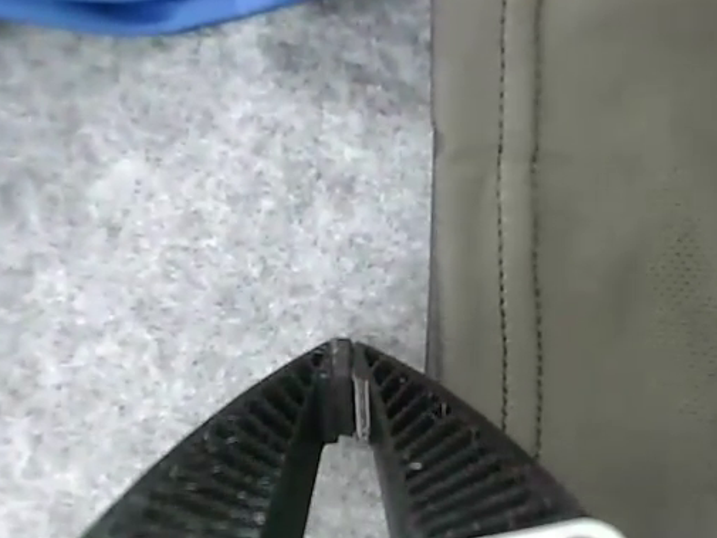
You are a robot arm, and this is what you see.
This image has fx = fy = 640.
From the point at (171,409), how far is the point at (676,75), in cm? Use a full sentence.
Taking depth into account, the point at (171,409) and the point at (676,75) are 11.4 centimeters apart.
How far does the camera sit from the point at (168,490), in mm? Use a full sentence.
Seen from the camera, the point at (168,490) lies at a depth of 86 millimeters.
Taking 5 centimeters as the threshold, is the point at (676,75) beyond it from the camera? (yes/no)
yes
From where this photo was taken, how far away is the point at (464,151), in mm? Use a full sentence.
The point at (464,151) sits 118 millimeters from the camera.
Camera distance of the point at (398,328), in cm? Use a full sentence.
The z-distance from the camera to the point at (398,328) is 12.5 centimeters.
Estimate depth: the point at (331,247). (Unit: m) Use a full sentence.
The camera is separated from the point at (331,247) by 0.124 meters.
